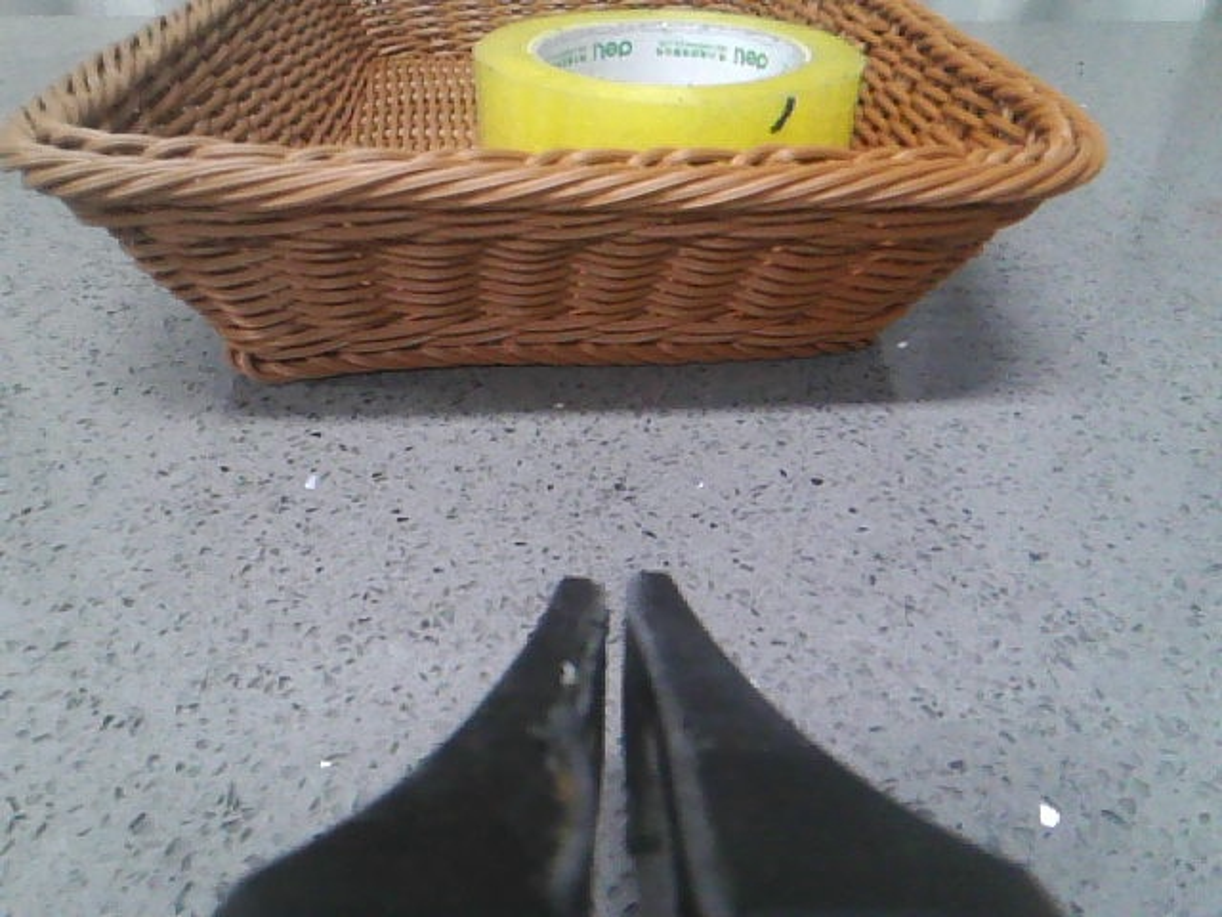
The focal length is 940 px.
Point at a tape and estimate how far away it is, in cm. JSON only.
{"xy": [728, 90], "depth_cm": 23.2}
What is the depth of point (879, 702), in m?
0.164
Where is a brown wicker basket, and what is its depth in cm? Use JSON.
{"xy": [273, 151], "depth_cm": 18.7}
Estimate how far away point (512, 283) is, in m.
0.219
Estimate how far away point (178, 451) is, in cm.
21.8
